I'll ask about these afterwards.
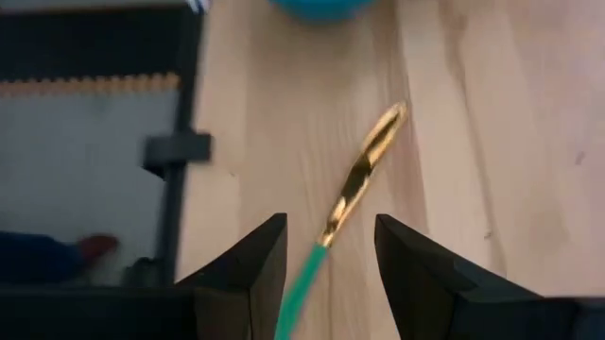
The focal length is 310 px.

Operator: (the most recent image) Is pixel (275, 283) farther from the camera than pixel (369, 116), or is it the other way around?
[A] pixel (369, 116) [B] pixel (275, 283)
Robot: A
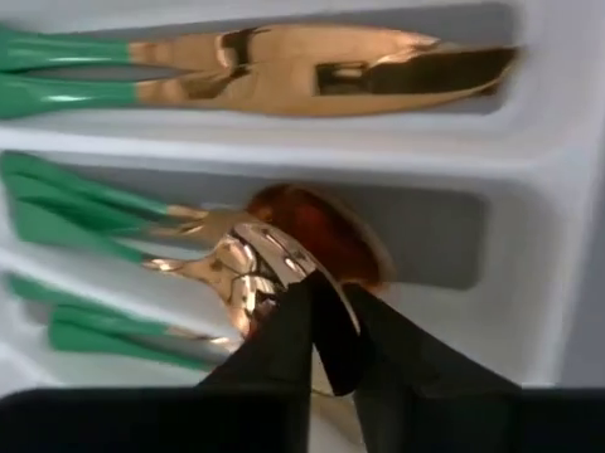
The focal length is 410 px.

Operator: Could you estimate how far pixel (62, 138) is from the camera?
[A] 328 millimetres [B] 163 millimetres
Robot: B
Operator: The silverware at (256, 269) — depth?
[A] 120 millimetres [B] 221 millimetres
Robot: A
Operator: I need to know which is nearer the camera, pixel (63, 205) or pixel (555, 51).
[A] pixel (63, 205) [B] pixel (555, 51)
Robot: B
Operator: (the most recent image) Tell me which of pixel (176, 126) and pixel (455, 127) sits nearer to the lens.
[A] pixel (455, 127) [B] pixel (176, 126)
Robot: A
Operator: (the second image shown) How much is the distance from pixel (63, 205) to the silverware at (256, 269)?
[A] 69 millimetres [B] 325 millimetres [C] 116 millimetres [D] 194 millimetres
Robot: C
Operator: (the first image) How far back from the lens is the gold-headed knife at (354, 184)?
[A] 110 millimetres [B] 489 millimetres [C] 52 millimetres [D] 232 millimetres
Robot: D
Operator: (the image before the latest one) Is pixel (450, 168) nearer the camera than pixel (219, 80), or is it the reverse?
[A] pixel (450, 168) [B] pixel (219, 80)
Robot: A
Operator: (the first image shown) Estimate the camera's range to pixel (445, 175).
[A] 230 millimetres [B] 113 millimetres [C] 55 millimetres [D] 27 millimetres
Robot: A
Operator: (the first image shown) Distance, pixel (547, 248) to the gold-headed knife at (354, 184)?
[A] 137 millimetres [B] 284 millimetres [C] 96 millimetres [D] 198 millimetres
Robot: A
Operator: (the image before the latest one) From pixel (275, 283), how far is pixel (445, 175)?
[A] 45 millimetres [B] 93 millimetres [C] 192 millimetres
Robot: C
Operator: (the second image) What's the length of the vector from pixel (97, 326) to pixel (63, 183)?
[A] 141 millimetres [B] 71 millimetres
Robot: B
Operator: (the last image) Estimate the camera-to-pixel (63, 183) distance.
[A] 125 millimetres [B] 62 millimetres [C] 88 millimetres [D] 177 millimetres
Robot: D
